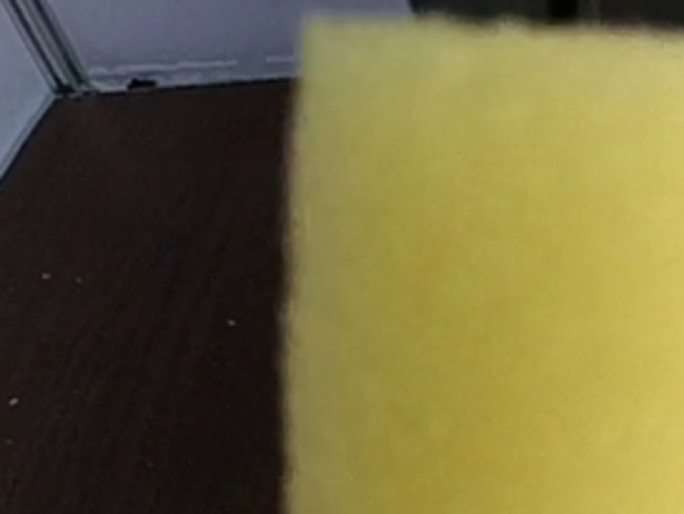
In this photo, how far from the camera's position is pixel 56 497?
502mm

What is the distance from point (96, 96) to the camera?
790 millimetres

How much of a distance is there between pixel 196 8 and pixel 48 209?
22.8 cm

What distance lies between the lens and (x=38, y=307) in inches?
24.41

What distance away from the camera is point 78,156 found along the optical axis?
73.3 centimetres

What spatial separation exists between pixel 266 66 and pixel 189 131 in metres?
0.097

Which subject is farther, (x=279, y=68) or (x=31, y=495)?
(x=279, y=68)

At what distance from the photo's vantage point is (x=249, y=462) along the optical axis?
475 millimetres

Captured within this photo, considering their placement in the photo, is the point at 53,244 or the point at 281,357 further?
the point at 53,244

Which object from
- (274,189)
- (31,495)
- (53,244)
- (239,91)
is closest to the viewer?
(31,495)

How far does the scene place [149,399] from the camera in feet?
1.734

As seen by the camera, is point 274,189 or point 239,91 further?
point 239,91

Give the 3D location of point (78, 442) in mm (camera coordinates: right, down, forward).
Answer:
(-173, 118, 524)

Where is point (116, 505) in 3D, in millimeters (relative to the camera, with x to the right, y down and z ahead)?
(-139, 146, 484)

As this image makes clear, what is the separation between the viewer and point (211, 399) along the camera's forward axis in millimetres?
512

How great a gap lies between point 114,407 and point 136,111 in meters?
0.316

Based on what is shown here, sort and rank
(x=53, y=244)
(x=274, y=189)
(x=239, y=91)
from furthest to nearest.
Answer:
1. (x=239, y=91)
2. (x=53, y=244)
3. (x=274, y=189)

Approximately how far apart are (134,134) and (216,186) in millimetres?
135

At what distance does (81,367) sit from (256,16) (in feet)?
1.167

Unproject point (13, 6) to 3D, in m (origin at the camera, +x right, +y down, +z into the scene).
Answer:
(-0.340, -0.242, 0.792)

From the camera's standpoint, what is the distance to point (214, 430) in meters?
0.498

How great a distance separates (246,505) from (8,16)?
22.62 inches

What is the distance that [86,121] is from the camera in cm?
76.8
